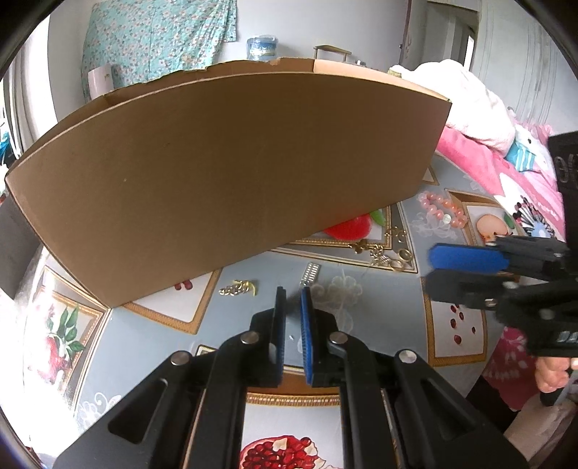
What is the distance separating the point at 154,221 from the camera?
9.0 centimetres

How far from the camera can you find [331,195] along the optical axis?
0.461ft

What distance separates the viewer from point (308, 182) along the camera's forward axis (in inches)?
4.77

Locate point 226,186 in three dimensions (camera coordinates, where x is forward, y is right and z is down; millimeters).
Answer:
(97, -29, -27)

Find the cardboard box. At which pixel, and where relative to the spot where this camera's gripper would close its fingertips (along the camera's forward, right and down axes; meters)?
(231, 173), offset (-0.037, -0.025, -0.066)

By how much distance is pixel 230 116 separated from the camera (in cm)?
7.2

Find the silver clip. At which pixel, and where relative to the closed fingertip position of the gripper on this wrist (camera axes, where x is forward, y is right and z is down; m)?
(311, 274), offset (0.013, 0.015, -0.015)

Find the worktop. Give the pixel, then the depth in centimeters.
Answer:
(163, 343), 10.6 centimeters

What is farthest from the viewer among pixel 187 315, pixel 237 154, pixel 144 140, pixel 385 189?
pixel 385 189

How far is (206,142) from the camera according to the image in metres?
0.076

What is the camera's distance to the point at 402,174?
0.164m

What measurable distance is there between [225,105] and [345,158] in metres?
0.077

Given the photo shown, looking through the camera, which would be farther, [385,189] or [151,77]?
[151,77]

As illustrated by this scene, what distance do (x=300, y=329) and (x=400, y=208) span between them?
0.150 meters

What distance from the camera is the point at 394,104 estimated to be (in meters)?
0.102

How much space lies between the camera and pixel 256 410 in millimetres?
88

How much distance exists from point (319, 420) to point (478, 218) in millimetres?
262

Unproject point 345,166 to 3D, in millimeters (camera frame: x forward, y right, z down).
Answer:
(125, 34, -47)

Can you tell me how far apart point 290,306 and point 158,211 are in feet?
0.292

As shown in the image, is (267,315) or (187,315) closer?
(267,315)
